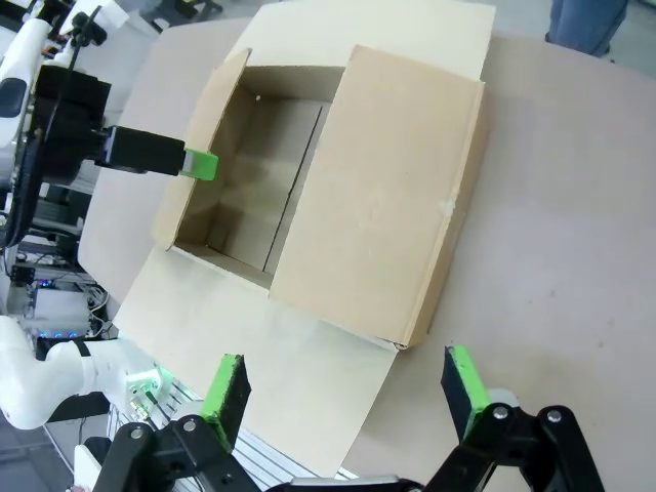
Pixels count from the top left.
Operator: Measured from the camera, is point (460, 114) farther than point (409, 451)?
Robot: No.
Operator: What is the depth value of point (632, 169)? Give it in centimeters.
Robot: About 30 cm.
Operator: How far away from the viewer does point (69, 150) sit? Give it in centimeters.
Robot: About 21 cm.
Operator: need distance point (460, 114) to point (82, 125)
Give it in centimeters.
Robot: About 30 cm.
Operator: what depth is point (455, 30) at
Give it in centimeters.
Robot: About 32 cm.
